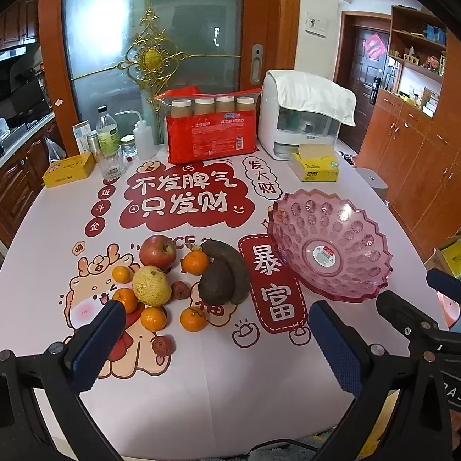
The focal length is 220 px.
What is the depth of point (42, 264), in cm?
38.7
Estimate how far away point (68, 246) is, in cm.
42.1
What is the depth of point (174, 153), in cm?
59.0
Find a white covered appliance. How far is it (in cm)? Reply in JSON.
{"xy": [305, 107], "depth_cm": 48.2}
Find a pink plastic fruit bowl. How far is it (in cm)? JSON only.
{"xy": [337, 251], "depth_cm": 42.0}
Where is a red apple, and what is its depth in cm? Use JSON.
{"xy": [157, 251], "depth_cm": 35.5}
